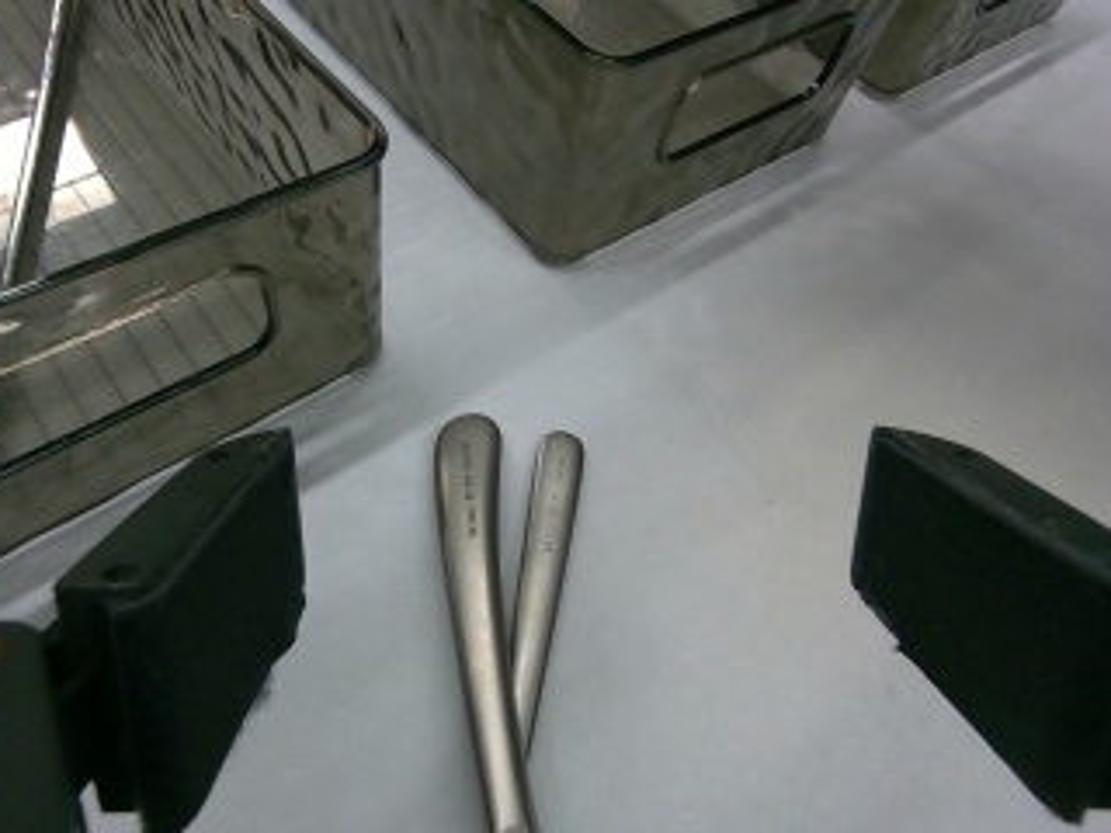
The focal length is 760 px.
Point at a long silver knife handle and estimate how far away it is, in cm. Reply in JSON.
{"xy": [560, 459], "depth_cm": 21.1}
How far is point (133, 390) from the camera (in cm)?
20.3
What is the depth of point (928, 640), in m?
0.09
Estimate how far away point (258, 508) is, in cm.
8.3
